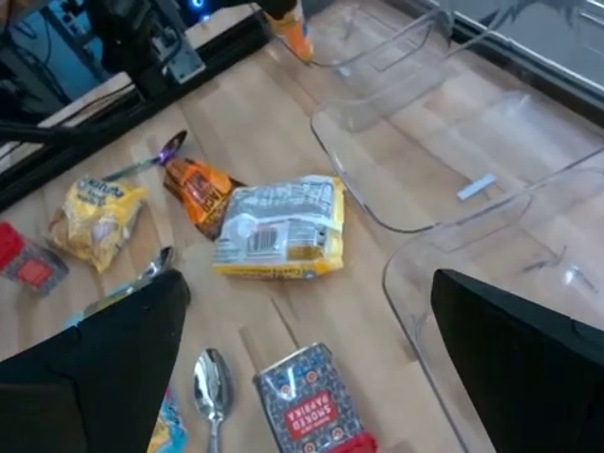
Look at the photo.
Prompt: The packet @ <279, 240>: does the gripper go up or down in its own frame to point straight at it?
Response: down

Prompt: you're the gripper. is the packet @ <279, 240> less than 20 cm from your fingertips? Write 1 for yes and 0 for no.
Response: 0

